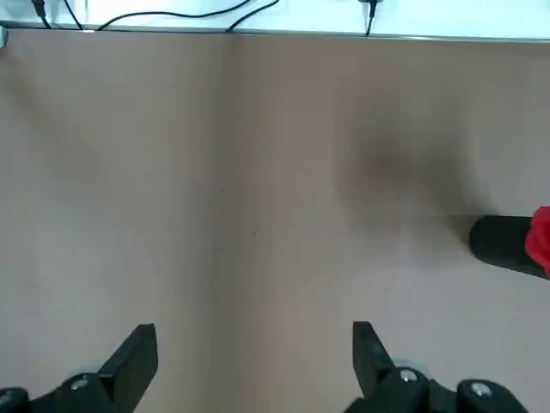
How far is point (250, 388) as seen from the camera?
2.084 feet

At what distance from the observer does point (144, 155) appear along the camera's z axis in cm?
63.4

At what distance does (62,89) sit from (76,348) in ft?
1.631

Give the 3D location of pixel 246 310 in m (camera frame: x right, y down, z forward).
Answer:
(-0.057, 0.195, 0.636)

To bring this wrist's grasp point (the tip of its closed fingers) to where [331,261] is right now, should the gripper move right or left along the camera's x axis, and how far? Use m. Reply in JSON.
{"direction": "right", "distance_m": 0.114}

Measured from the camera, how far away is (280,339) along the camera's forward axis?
2.087ft

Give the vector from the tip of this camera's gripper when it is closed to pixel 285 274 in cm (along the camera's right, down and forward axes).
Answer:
(2.7, 7.3, 48.1)

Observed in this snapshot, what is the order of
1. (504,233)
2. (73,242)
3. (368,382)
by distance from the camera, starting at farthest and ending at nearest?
(73,242)
(504,233)
(368,382)

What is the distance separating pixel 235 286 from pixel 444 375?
1.440ft

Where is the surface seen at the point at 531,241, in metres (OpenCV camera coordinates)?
(0.270, 0.035, 0.348)

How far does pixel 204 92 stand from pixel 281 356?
52.7 centimetres

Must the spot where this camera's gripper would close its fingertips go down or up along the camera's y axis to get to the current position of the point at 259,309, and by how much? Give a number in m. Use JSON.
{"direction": "down", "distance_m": 0.139}

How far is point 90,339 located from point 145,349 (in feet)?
2.033

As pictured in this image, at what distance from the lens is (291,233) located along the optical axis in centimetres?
63.7

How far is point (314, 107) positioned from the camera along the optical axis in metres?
0.638

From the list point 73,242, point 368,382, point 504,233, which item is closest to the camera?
point 368,382

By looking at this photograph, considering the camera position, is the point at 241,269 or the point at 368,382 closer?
the point at 368,382

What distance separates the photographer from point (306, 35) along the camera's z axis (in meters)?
0.643

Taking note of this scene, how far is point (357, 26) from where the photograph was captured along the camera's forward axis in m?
0.643

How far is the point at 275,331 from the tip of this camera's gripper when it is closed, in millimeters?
514

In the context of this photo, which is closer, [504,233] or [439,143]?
[504,233]

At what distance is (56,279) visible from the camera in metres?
0.631

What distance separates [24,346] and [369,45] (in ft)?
2.878

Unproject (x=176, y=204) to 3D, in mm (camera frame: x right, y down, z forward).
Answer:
(-190, -7, 635)

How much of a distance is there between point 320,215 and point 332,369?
297 millimetres

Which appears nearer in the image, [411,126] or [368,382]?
[368,382]

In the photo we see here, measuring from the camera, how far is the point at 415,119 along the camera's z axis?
640mm
